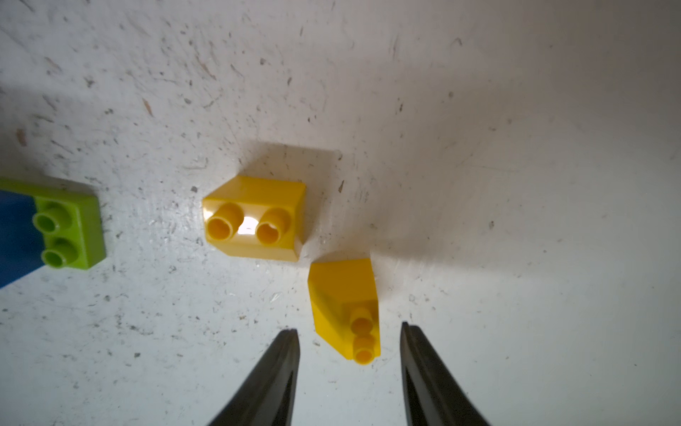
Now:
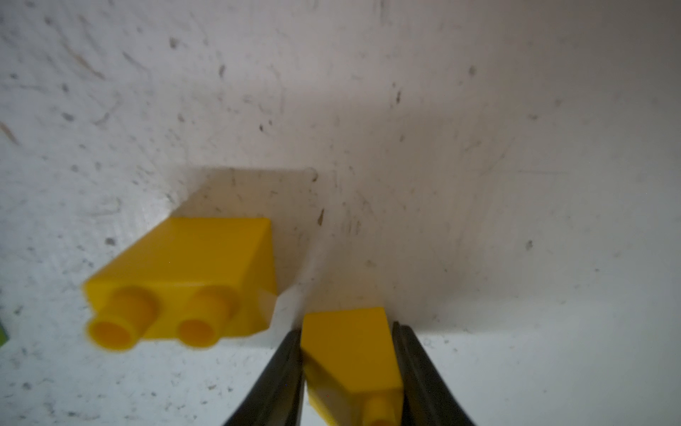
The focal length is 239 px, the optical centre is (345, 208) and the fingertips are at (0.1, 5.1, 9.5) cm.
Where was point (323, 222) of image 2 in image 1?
[342, 190]
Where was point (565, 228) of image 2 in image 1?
[518, 214]
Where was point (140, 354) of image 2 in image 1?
[195, 281]
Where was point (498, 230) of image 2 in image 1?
[468, 210]
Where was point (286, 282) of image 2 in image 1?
[311, 234]
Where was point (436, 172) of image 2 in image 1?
[424, 162]
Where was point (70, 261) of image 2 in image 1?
[164, 200]
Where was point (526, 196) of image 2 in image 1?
[488, 186]
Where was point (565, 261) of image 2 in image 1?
[519, 241]
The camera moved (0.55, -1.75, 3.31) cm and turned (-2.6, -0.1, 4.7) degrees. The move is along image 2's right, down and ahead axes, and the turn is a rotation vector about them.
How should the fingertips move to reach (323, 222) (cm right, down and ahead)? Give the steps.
Same point in image 1: (342, 190)
Lens distortion: small
Corrected for the turn = (342, 190) rotated by (2.6, 0.1, -4.7) degrees = (340, 179)
Disparity in y = 179 − 222 = -43 px
Pixels from centre = 179 − 208 = -29 px
Depth = (focal length × move down − pixels from centre × move ahead) / disparity = (239 × (-1.75) − (-29) × 3.31) / (-43) = (-418.25 − (-95.99)) / (-43) = -322.26 / (-43) = 7.5 cm
Right of the camera = (x − centre x) × depth / focal length = (323 − 345) × 7.5 / 239 = -0.7 cm
Down from the camera = (y − centre y) × depth / focal length = (222 − 208) × 7.5 / 239 = 0.4 cm
Offset = (right, down, depth) − fingertips = (-0.7, 0.4, 7.5) − (0.1, 5.1, 9.5) = (-0.8, -4.7, -2.0) cm
Between the fingers? no
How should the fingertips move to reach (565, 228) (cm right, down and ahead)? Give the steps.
Same point in image 1: (518, 214)
Lens distortion: small
Corrected for the turn = (518, 214) rotated by (2.6, 0.1, -4.7) degrees = (518, 189)
Disparity in x = 518 − 565 = -47 px
Pixels from centre = 518 − 345 = 173 px
Depth = (focal length × move right − pixels from centre × move ahead) / disparity = (239 × 0.55 − 173 × 3.31) / (-47) = (131.45 − 572.63) / (-47) = -441.18 / (-47) = 9.4 cm
Right of the camera = (x − centre x) × depth / focal length = (565 − 345) × 9.4 / 239 = 8.7 cm
Down from the camera = (y − centre y) × depth / focal length = (228 − 208) × 9.4 / 239 = 0.8 cm
Offset = (right, down, depth) − fingertips = (8.7, 0.8, 9.4) − (0.1, 5.1, 9.5) = (8.6, -4.3, -0.1) cm
Between the fingers? no
